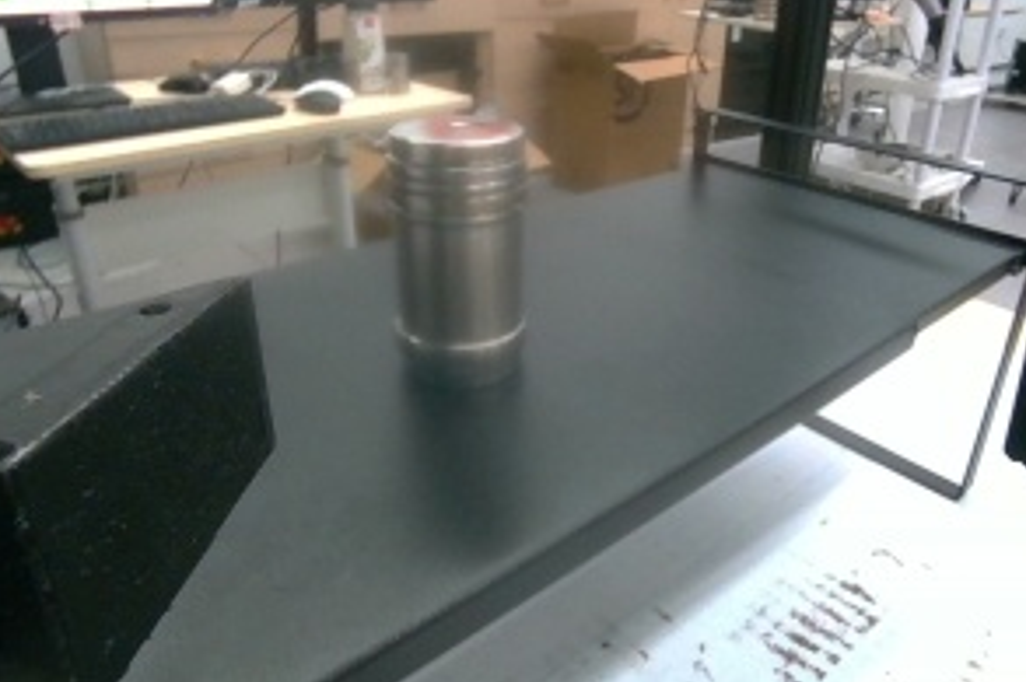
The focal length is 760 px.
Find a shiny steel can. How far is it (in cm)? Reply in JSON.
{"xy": [453, 155], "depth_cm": 21.1}
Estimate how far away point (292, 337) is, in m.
0.269
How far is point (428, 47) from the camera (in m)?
2.658
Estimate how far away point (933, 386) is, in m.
0.531
